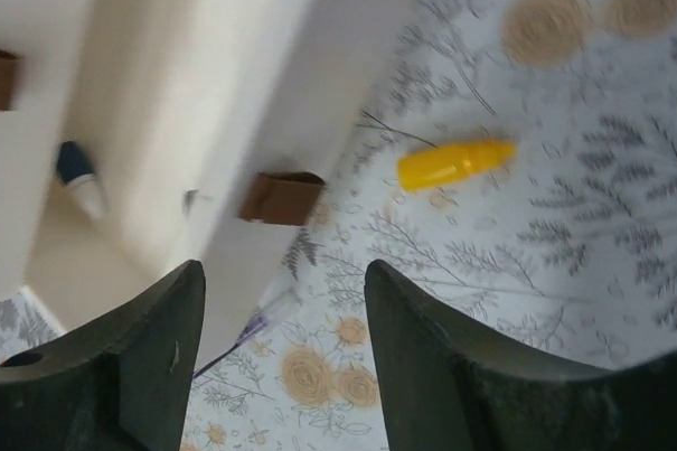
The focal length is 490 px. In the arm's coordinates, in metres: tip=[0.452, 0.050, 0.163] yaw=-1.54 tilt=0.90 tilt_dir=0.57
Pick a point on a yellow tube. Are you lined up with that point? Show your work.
Yellow tube: pixel (438, 166)
Going straight down, the gripper lands at: (436, 208)
Error right in the picture ≈ 0.006 m
Error up in the picture ≈ 0.025 m
Picture right, in the arm's axes = (cos(yaw), sin(yaw)) = (cos(-1.54), sin(-1.54)) = (0.031, -1.000)
Picture up, in the arm's axes = (-sin(yaw), cos(yaw)) = (1.000, 0.031)
Move = error right × picture right + error up × picture up = 0.006 × (0.031, -1.000) + 0.025 × (1.000, 0.031) = (0.025, -0.005) m
Goal = tip + move = (0.452, 0.050) + (0.025, -0.005) = (0.477, 0.045) m
Length of the move = √(0.025² + (-0.005)²) = 0.025 m
Lined up (within 0.02 m)? 0.025 ≥ 0.02, so no
